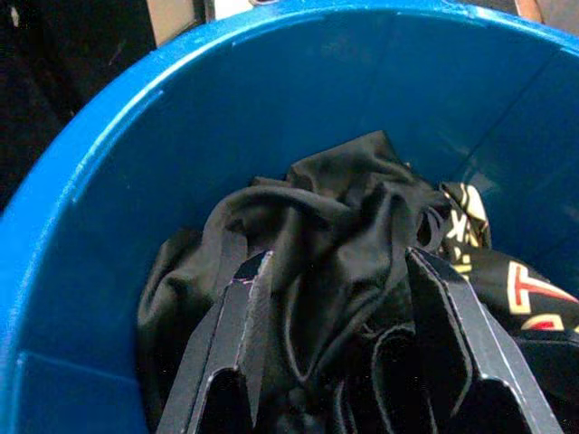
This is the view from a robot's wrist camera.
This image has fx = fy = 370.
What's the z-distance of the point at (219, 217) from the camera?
6.8 inches
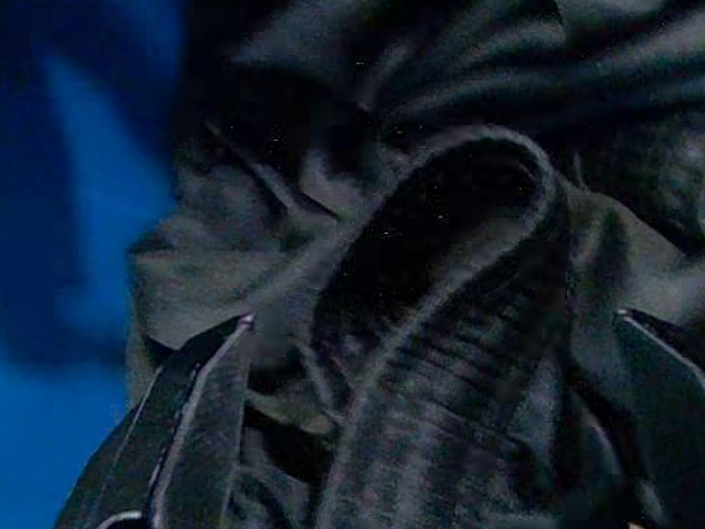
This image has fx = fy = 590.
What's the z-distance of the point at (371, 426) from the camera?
3.9 inches
